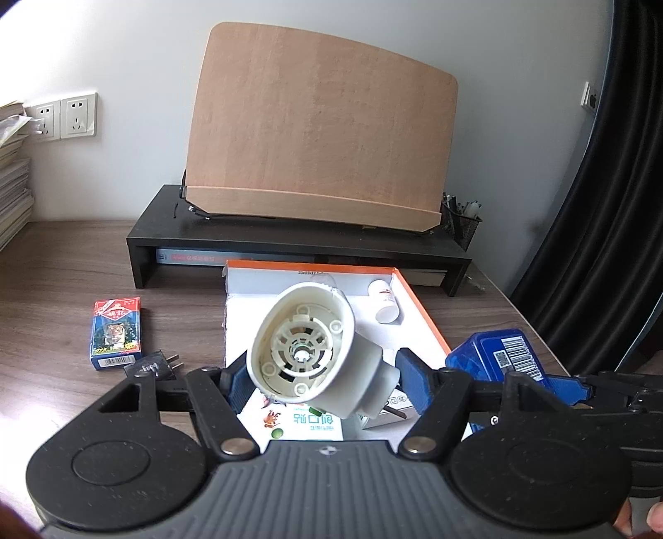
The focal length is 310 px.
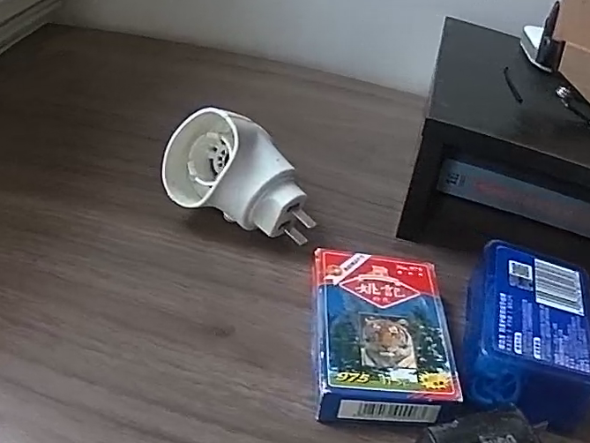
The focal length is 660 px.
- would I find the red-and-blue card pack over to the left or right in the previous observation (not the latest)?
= left
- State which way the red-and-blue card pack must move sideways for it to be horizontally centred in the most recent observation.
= left
